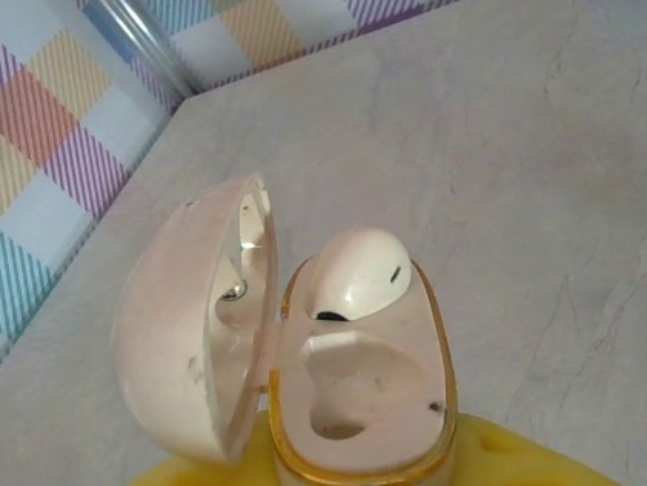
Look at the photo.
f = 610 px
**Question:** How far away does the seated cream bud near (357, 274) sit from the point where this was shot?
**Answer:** 8.5 centimeters from the camera.

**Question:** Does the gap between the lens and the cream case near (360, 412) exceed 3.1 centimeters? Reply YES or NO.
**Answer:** YES

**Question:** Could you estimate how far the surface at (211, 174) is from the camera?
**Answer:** 66.0 centimeters.

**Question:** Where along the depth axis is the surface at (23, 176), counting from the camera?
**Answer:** Around 69.9 centimeters.

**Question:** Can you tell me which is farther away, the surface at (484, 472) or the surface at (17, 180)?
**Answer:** The surface at (17, 180), it's more distant.

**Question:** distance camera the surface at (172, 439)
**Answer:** 6.7 centimeters or so.

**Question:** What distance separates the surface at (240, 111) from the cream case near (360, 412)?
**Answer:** Around 69.8 centimeters.

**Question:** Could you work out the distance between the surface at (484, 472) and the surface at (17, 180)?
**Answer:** Close to 72.7 centimeters.

